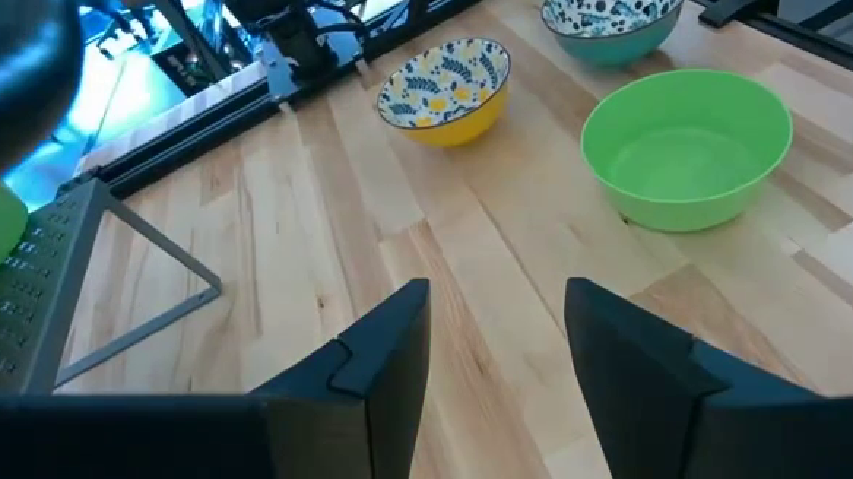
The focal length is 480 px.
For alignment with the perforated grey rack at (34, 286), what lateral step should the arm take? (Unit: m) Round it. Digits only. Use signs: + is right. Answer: -0.25
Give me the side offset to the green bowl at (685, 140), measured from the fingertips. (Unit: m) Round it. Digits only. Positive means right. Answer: +0.15
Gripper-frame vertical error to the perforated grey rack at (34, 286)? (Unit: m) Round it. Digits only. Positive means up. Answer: -0.07
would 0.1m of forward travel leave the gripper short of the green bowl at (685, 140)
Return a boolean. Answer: true
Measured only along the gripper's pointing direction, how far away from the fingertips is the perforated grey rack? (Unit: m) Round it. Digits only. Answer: 0.14
